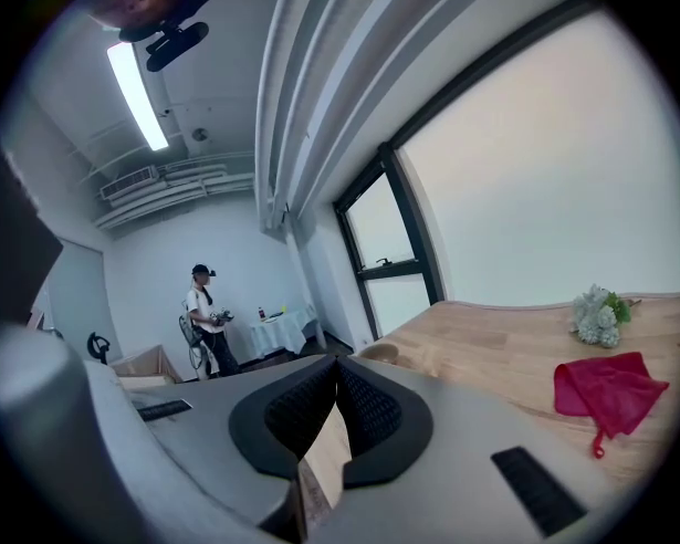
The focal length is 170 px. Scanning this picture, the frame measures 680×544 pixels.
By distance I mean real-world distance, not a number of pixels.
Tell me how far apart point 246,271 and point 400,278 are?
2105 millimetres

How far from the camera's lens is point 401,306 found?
4.571 feet

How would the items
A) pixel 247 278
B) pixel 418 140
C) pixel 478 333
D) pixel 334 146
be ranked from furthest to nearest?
pixel 247 278 > pixel 334 146 > pixel 418 140 > pixel 478 333

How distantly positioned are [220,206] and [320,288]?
2.032m

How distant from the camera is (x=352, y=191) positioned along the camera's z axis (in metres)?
1.491

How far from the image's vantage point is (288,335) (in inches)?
64.06

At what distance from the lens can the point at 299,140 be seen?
967 mm

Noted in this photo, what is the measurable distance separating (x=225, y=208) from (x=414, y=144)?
265.5cm

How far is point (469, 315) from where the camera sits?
0.481 m

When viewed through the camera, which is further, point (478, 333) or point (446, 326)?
point (446, 326)

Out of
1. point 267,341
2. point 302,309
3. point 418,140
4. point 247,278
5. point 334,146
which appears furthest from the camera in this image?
point 247,278

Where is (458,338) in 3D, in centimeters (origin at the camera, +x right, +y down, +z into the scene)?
(33.2, 18.9, 39.5)

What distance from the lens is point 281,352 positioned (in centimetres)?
241.0

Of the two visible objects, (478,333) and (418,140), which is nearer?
(478,333)

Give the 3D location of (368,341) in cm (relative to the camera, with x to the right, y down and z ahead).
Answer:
(32.4, 78.1, 179.4)

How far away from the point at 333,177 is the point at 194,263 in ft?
7.473

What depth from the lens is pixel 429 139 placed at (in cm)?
77.3

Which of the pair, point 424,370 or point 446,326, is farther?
point 446,326

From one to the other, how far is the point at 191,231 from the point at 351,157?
2.493 meters

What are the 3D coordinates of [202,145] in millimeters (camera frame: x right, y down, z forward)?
(-1847, -1695, 1517)

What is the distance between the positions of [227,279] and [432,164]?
266.6 centimetres

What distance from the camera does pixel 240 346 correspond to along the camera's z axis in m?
2.100

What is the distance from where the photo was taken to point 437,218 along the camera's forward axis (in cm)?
93.2
